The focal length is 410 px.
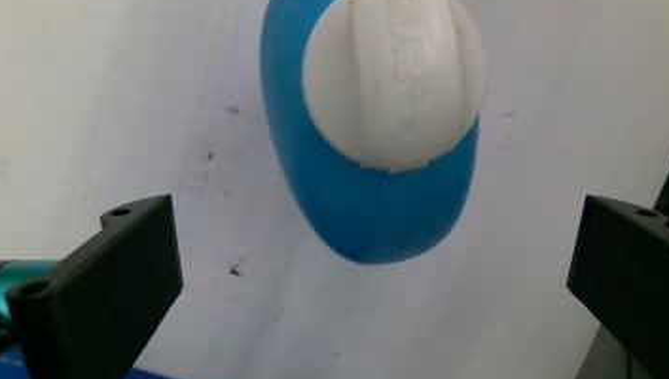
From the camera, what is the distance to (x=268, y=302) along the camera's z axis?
0.271 metres

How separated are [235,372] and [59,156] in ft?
0.585

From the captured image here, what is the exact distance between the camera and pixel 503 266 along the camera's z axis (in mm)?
277

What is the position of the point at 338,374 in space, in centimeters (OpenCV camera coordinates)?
(0.3, 12.8, 28.1)

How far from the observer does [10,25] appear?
0.240m

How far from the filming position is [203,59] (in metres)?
0.249

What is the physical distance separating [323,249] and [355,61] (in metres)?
0.212

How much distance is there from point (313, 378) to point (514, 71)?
9.56 inches

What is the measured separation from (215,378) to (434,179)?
0.246m

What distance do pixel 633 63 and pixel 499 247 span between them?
5.77 inches

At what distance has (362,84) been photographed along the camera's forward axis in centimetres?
6.5

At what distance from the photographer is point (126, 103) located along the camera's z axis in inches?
9.82

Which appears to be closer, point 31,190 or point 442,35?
point 442,35

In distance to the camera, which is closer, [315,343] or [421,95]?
[421,95]

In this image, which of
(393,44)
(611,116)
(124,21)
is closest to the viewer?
(393,44)

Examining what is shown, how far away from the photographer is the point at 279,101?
96 mm

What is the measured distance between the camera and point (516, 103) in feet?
0.863

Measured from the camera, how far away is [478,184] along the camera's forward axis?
0.268m

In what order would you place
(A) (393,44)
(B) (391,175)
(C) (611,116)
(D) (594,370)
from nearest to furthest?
(A) (393,44) → (B) (391,175) → (C) (611,116) → (D) (594,370)

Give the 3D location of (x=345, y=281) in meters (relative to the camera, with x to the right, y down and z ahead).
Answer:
(0.008, 0.061, 0.272)

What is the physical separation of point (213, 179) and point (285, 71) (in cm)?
18.0

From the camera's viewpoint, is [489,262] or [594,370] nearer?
[489,262]

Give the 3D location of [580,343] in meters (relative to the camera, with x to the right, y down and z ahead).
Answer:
(0.177, 0.111, 0.289)
